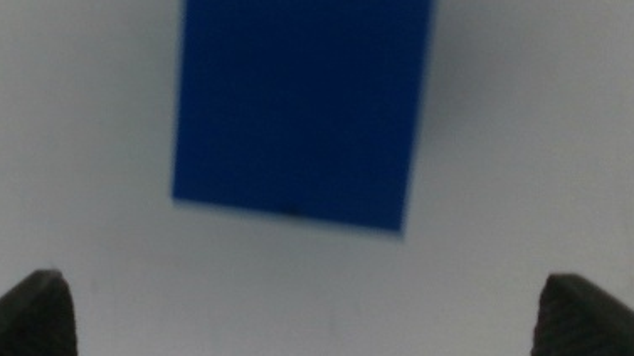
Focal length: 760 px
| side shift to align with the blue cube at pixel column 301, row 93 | 0.002 metres to the right. |
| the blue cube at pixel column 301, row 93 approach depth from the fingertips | 0.047 metres. |
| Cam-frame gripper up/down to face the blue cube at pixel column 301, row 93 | Up. |
